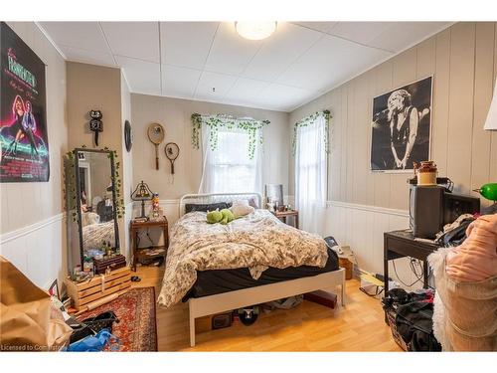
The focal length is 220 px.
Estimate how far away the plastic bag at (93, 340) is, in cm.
128.4
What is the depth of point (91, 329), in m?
1.615
